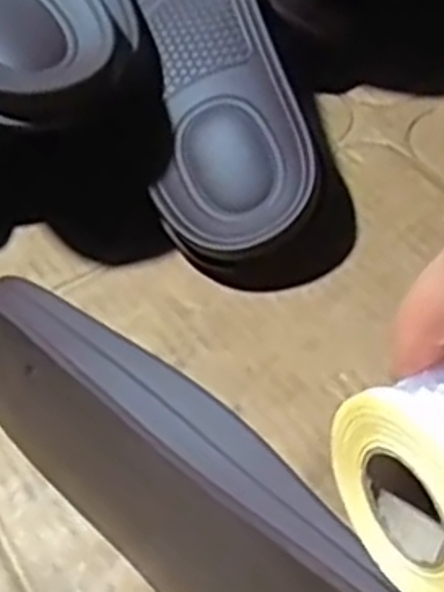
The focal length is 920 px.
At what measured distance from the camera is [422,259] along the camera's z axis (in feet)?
1.290

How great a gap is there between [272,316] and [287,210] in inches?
1.77

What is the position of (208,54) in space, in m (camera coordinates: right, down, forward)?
(-0.005, -0.107, 0.403)

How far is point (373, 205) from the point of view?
1.364 feet

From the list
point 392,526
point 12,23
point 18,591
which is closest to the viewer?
point 392,526

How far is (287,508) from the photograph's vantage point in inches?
9.18

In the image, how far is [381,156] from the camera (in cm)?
43.4

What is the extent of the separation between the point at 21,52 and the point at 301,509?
0.223 m

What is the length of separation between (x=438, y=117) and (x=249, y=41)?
0.368 ft

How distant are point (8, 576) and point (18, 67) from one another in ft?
0.619

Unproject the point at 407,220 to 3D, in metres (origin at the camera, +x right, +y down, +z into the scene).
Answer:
(0.084, -0.034, 0.408)

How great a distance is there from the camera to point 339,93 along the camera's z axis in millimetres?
462

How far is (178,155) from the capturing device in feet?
1.286

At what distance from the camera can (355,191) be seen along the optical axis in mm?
422

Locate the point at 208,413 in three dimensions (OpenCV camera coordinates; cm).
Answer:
(-0.3, 3.4, 26.4)

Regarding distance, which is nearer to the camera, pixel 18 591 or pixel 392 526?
pixel 392 526

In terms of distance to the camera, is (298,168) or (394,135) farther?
(394,135)

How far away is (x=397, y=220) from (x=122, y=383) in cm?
18.3

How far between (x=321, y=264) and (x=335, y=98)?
11.9cm

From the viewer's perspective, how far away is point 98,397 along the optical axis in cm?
27.1

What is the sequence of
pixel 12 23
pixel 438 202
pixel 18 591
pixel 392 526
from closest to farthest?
pixel 392 526
pixel 18 591
pixel 12 23
pixel 438 202

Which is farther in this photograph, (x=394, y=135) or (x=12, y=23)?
(x=394, y=135)

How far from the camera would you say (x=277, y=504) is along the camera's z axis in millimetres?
235
